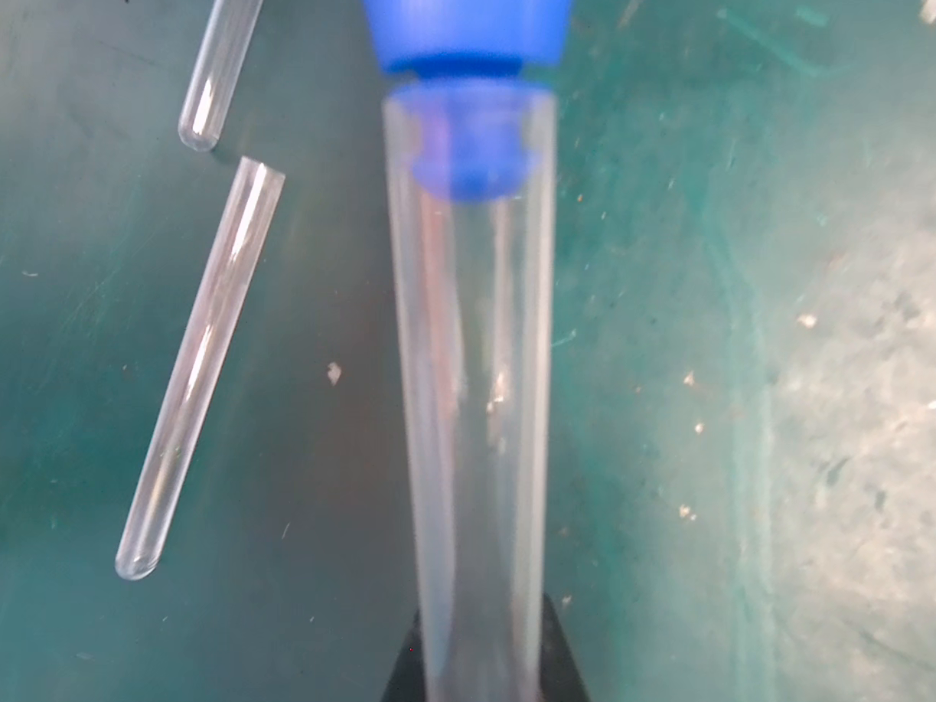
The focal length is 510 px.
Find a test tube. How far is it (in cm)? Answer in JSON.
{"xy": [254, 194], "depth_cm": 18.3}
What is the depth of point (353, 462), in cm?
16.6
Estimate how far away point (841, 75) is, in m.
0.128
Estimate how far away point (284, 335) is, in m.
0.176
